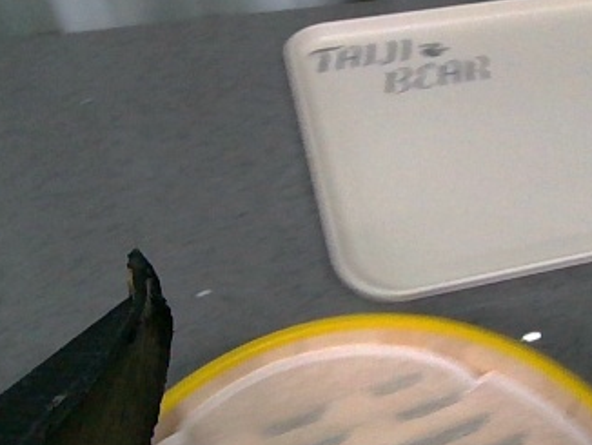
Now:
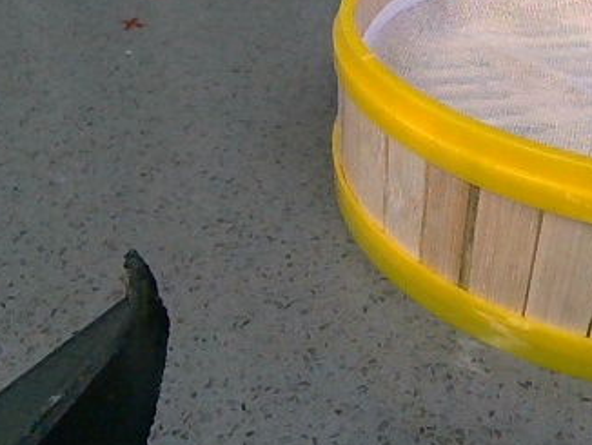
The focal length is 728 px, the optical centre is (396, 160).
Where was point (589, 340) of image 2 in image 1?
out of view
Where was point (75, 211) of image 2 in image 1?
out of view
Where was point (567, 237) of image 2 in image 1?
out of view
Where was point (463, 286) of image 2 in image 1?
out of view
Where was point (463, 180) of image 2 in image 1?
out of view
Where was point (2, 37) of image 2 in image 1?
out of view
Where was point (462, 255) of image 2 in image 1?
out of view
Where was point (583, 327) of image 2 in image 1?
out of view
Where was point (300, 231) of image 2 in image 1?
out of view
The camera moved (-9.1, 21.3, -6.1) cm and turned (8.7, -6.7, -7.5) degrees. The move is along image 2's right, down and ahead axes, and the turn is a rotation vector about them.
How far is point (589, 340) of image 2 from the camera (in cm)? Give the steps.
Same point in image 1: out of view, so can't triangulate
Estimated depth ≈ 19.3 cm
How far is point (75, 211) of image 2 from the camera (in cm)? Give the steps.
Same point in image 1: out of view, so can't triangulate
Estimated depth ≈ 25.5 cm
